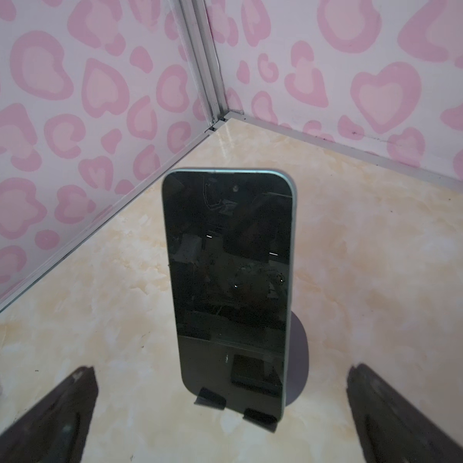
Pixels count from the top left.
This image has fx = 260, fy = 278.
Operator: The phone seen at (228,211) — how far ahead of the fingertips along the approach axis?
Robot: around 0.06 m
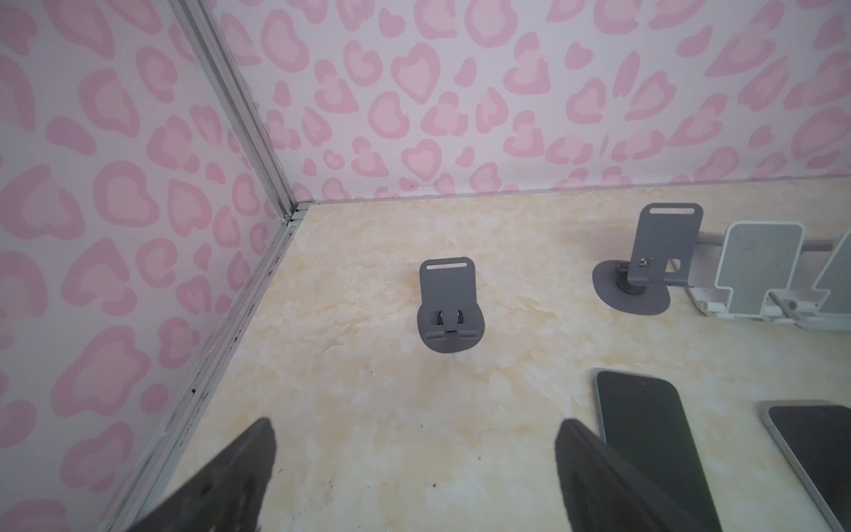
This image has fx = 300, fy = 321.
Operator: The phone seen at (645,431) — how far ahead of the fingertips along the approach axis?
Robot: around 0.11 m
